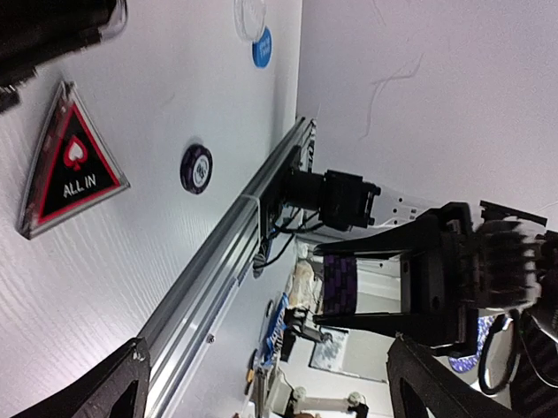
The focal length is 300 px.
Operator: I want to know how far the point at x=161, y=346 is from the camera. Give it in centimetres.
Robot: Roughly 21.9 centimetres from the viewpoint.
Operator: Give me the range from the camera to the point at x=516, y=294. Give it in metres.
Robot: That's 0.087 metres.
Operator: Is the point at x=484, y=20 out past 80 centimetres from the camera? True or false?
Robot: false
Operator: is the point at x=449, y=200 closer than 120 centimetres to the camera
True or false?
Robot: true
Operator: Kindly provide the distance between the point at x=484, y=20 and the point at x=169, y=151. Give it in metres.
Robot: Around 0.569 metres, point to point.
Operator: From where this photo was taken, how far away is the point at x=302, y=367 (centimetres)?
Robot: It's about 349.2 centimetres away.
